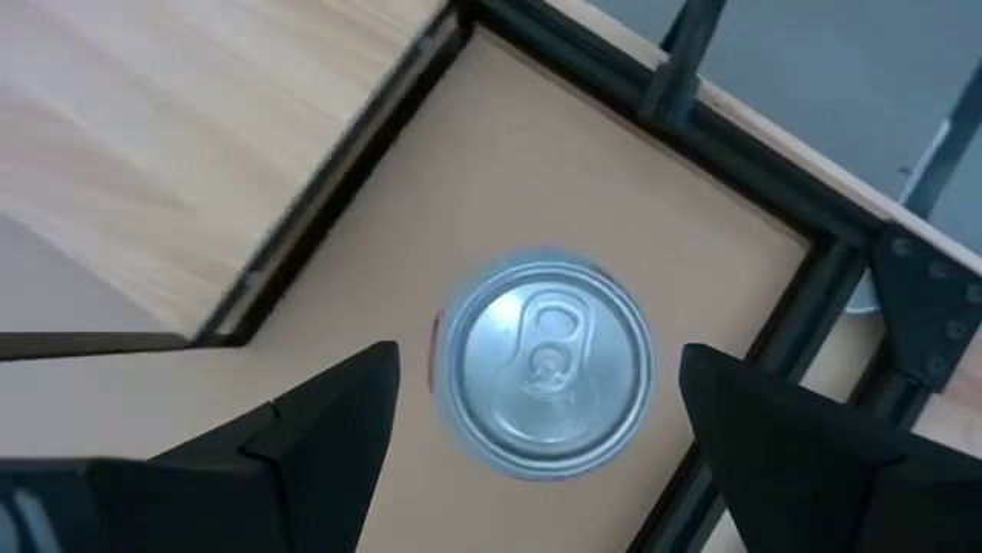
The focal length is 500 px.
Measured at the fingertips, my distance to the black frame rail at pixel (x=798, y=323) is 20.0 cm.
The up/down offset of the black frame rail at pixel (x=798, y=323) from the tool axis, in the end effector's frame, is 5.3 cm down.
